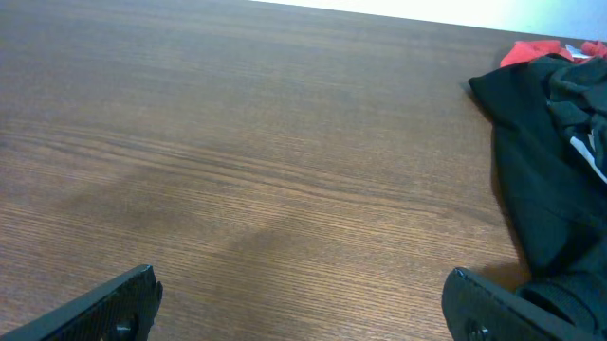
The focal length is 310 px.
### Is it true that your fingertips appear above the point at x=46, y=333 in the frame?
yes

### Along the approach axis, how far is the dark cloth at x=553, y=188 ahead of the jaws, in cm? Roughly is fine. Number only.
16

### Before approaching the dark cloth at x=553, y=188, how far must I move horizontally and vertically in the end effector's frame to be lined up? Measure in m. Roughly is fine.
right by 0.22, down by 0.05

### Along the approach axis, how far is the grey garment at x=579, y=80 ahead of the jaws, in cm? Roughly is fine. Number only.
28

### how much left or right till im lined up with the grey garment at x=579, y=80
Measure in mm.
right by 309

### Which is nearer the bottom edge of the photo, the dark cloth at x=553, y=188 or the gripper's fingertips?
the gripper's fingertips

